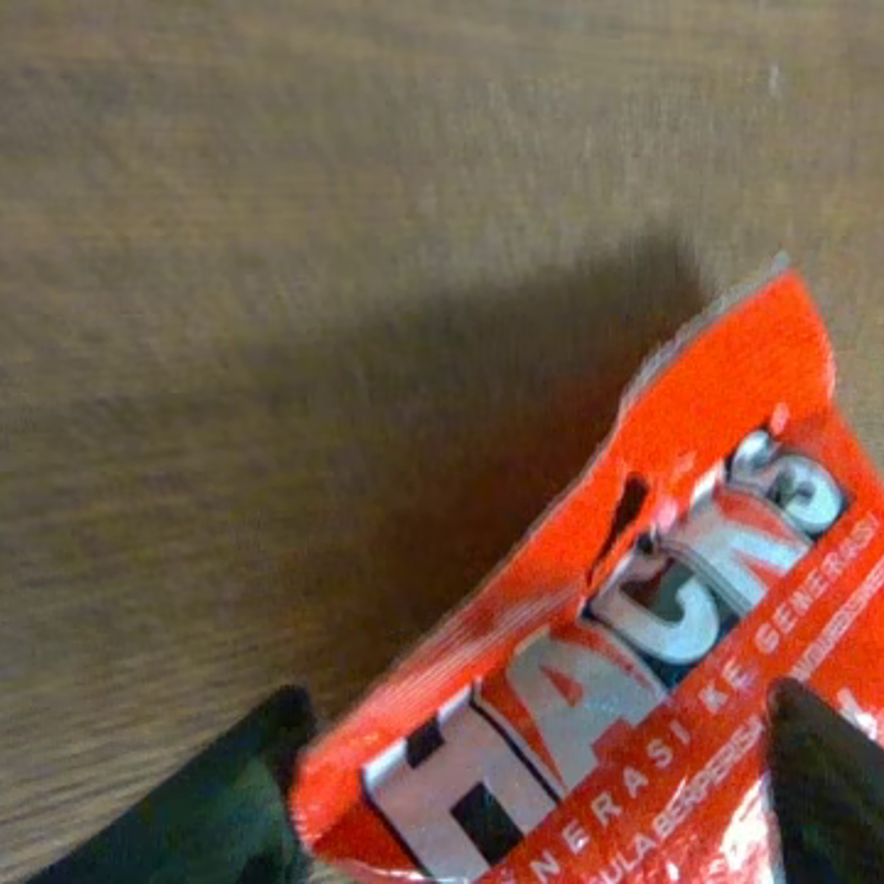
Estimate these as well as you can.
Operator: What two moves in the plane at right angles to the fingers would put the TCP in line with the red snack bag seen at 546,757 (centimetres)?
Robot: right: 0.1cm, then down: 0.7cm
